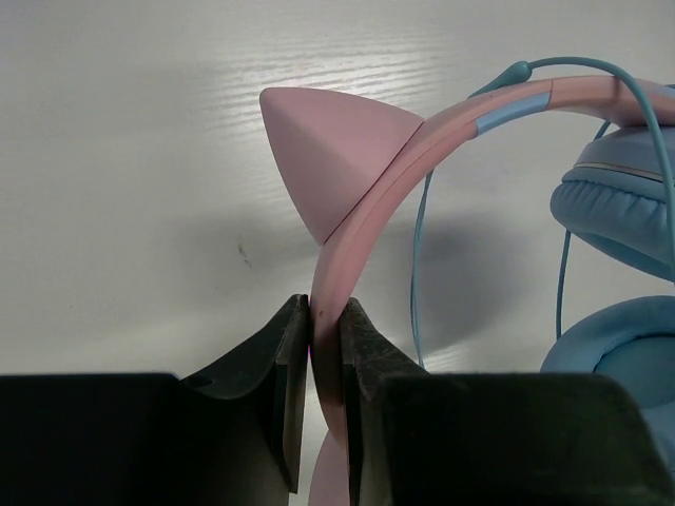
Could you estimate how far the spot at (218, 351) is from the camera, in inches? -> 8.7 in
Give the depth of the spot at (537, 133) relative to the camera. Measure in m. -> 0.265 m
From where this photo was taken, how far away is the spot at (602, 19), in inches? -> 10.7 in
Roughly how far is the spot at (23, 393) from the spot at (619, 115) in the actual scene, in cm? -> 15.1 cm
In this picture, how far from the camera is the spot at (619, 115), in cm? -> 12.2 cm
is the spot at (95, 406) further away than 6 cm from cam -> no
